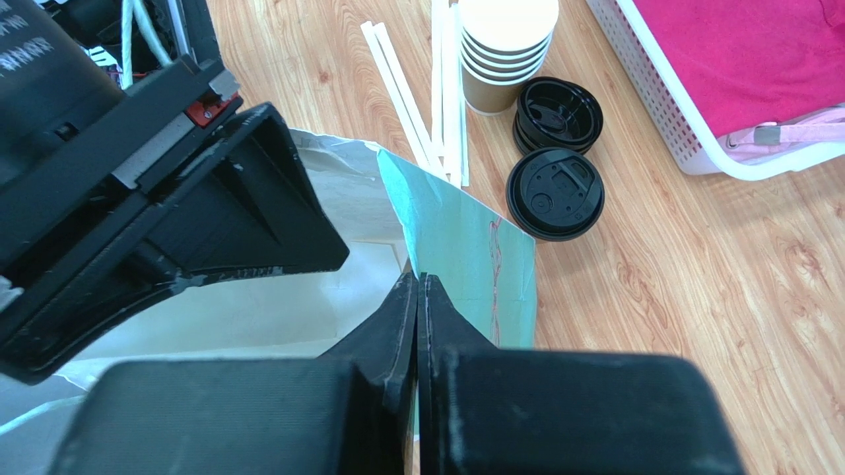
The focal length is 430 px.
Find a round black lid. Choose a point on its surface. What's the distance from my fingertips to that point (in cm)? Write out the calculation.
Where the fingertips would meet: at (415, 285), depth: about 14.9 cm
Round black lid: at (556, 187), depth: about 38.1 cm
Ahead = object depth - fingertip depth = 38.1 - 14.9 = 23.2 cm
Right of the fingertips: about 12.5 cm
Down from the fingertips: about -6.1 cm
Total distance = sqrt(ahead^2 + right^2 + down^2) = sqrt(23.2^2 + 12.5^2 + (-6.1)^2) = 27.0 cm
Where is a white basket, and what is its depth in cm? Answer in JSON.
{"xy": [700, 156], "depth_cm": 42.2}
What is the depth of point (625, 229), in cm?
47.5
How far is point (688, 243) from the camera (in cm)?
47.0
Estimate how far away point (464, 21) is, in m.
0.376
